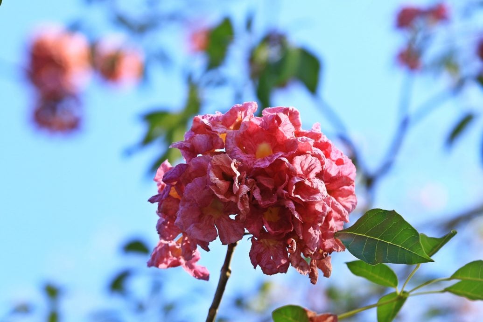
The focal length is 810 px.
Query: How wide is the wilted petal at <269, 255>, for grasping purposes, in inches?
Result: The wilted petal at <269, 255>: about 1.3 inches.
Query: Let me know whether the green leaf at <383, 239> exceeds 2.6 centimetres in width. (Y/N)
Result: Y
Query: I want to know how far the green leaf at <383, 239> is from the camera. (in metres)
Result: The camera is 0.578 metres from the green leaf at <383, 239>.
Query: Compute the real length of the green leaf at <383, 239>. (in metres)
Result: 0.070 metres, roughly.
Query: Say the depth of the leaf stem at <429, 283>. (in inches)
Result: I'd say 25.5 inches.
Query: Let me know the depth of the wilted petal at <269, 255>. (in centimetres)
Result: 58.0 centimetres.
